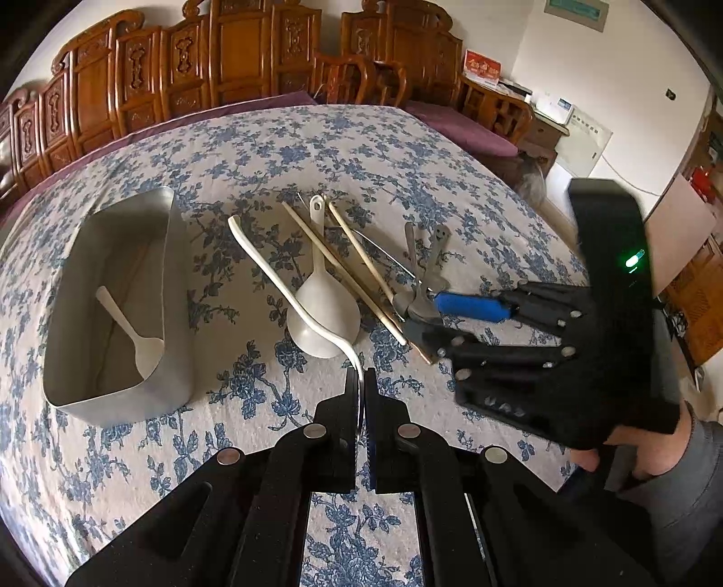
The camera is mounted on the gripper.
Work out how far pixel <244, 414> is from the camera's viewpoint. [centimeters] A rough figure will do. About 16 centimeters.
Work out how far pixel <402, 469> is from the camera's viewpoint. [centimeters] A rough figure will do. About 7 centimeters.
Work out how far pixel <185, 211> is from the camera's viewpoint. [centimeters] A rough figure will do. About 26 centimeters.
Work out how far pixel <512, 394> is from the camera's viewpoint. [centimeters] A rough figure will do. About 10 centimeters.
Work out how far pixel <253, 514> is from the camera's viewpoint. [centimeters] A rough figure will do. About 5 centimeters.
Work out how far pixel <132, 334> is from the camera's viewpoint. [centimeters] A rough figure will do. About 17 centimeters.
